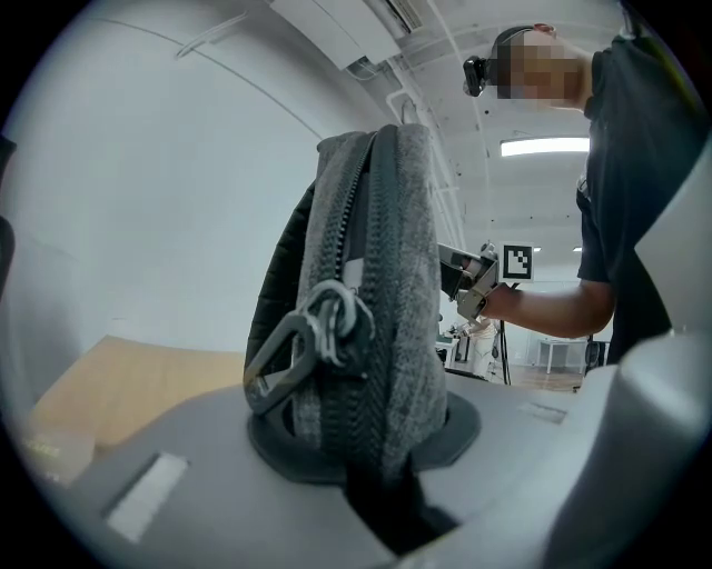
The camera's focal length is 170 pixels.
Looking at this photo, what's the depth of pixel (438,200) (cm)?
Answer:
About 208.1 centimeters.
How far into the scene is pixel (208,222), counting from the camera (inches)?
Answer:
19.9 inches or so.
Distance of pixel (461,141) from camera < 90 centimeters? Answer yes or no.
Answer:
no
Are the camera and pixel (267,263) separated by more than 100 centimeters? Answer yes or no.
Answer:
no
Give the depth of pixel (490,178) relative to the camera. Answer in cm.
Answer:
It's roughly 228.7 centimeters from the lens.
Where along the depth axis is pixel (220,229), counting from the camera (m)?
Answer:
I'd say 0.548 meters.
